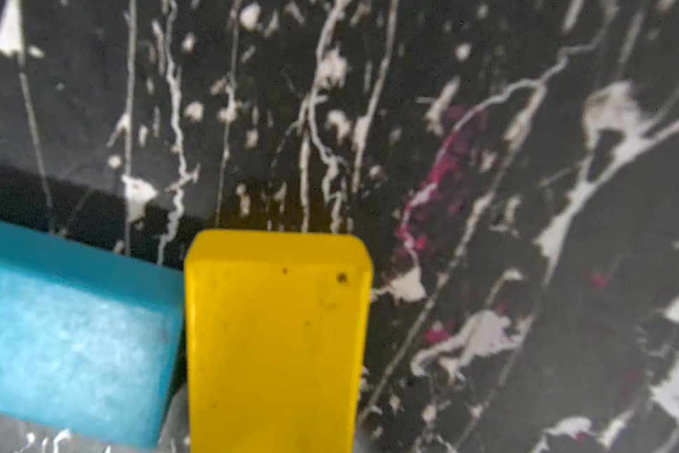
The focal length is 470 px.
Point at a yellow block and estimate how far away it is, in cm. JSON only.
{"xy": [275, 290], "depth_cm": 7.3}
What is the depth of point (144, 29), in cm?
7.7
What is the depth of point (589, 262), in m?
0.09
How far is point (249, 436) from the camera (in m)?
0.08
